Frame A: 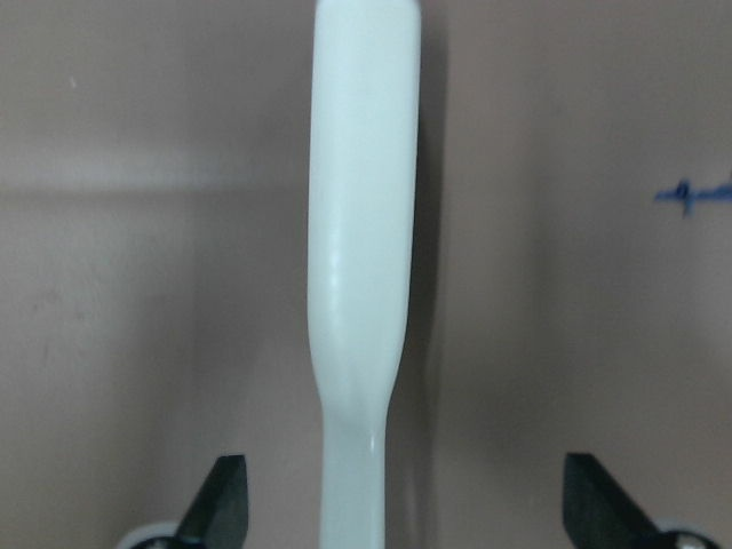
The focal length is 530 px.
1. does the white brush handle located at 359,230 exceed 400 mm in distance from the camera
no
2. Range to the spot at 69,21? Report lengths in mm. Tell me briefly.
That's 221 mm.
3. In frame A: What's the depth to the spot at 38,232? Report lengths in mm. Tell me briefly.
It's about 229 mm away.
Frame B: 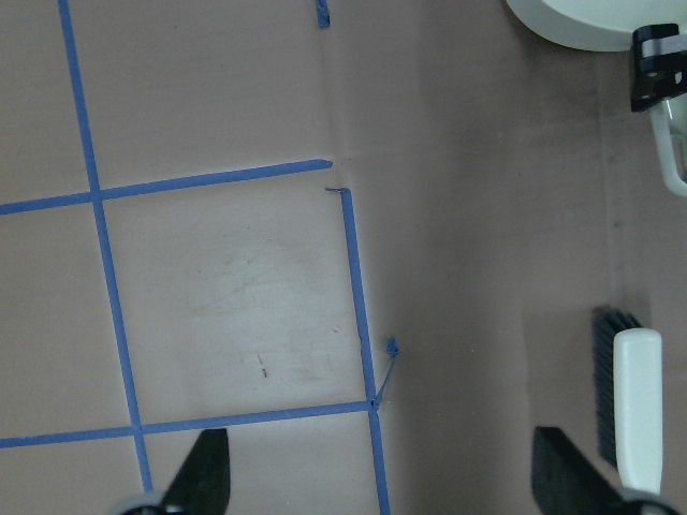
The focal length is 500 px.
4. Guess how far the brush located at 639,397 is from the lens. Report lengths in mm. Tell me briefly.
421 mm from the camera.
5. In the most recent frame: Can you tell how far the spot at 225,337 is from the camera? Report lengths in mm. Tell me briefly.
491 mm, roughly.
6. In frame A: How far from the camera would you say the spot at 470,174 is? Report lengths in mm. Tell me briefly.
Approximately 236 mm.
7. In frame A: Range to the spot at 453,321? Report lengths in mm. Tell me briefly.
That's 243 mm.
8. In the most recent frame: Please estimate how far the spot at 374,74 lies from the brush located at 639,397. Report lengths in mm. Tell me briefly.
That's roughly 366 mm.
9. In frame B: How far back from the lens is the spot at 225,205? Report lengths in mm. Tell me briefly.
478 mm, roughly.
